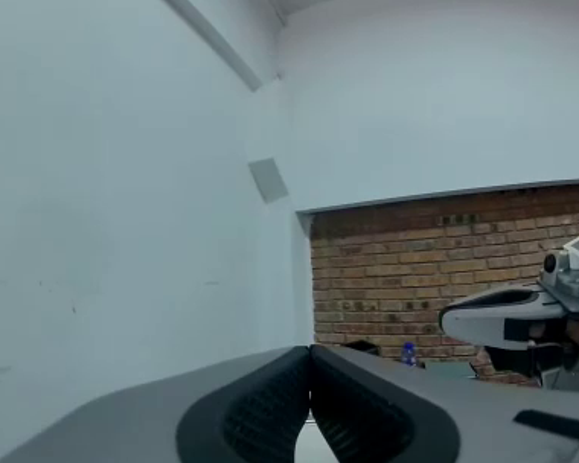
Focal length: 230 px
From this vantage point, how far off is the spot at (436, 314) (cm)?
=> The depth is 106.5 cm.
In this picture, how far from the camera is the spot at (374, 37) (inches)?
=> Somewhere near 50.5 in.
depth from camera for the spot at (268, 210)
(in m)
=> Approximately 1.336 m.
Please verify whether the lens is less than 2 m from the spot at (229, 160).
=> yes
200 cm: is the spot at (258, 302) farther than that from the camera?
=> no
